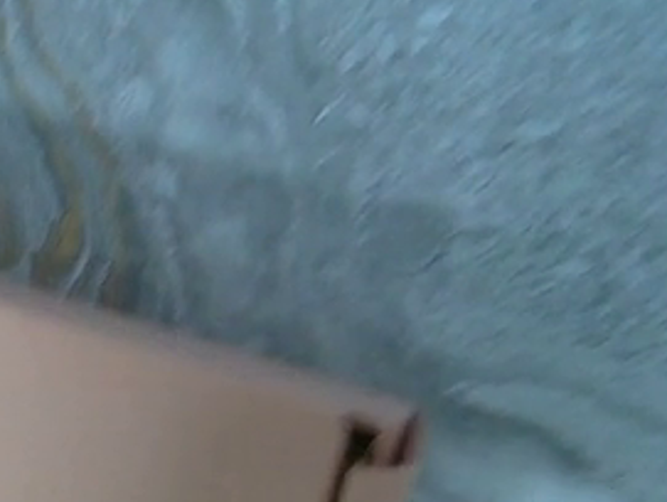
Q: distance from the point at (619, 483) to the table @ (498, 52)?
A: 6.5 cm
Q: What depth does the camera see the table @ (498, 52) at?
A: 14.8 cm
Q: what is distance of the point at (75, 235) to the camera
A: 15.8 cm
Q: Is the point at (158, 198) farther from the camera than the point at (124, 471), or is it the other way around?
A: the point at (158, 198)
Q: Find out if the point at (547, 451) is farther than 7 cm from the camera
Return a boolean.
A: true
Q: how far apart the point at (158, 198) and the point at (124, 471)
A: 5.5 cm
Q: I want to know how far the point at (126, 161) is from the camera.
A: 15.7 cm
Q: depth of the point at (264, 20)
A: 15.4 cm
